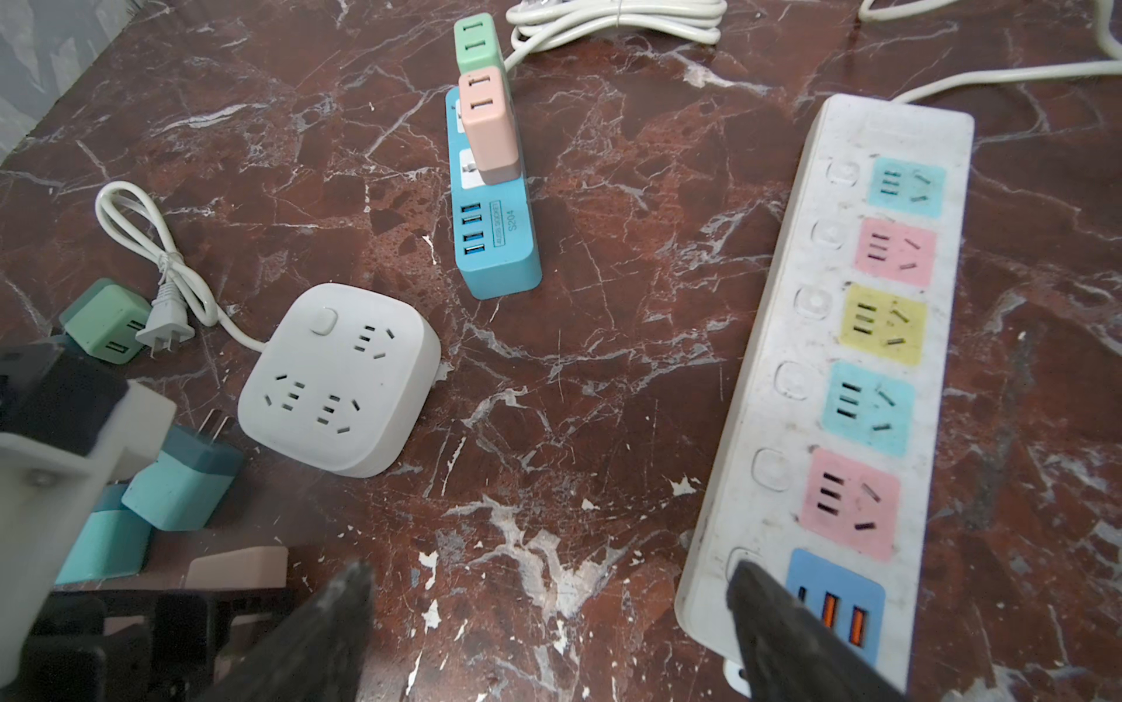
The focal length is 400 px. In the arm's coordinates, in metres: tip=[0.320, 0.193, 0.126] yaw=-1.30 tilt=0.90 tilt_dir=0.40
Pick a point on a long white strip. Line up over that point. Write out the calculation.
Long white strip: at (851, 364)
Where the gripper would land: (579, 561)
Offset right in the image ≈ 0.135 m
Offset up in the image ≈ 0.079 m
Image right, in the arm's axes = (cos(yaw), sin(yaw)) = (cos(-1.30), sin(-1.30)) = (0.267, -0.964)
Image up, in the arm's axes = (-sin(yaw), cos(yaw)) = (0.964, 0.267)
Move = offset right · image right + offset up · image up = 0.135 · (0.267, -0.964) + 0.079 · (0.964, 0.267) = (0.112, -0.109) m
New position = tip + move = (0.320, 0.193) + (0.112, -0.109) = (0.432, 0.084) m
Distance to move = √(0.112² + (-0.109)²) = 0.156 m
Already lined up (within 0.02 m)? 0.156 ≥ 0.02, so no
